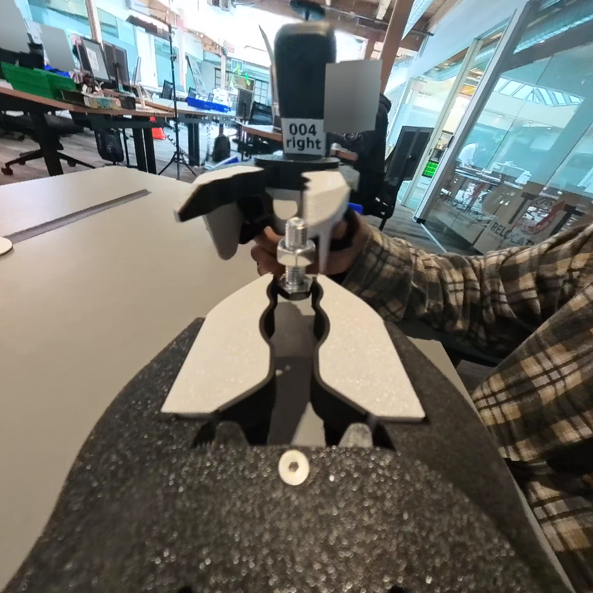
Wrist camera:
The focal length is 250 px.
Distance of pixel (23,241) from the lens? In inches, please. 12.9 inches from the camera.
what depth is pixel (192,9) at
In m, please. Depth: 4.946 meters.
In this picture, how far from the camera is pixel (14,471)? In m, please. I'd estimate 0.150 meters.
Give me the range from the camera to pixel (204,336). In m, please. 0.085 meters or so.
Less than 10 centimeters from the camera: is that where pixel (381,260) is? no
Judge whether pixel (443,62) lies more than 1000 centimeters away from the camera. no
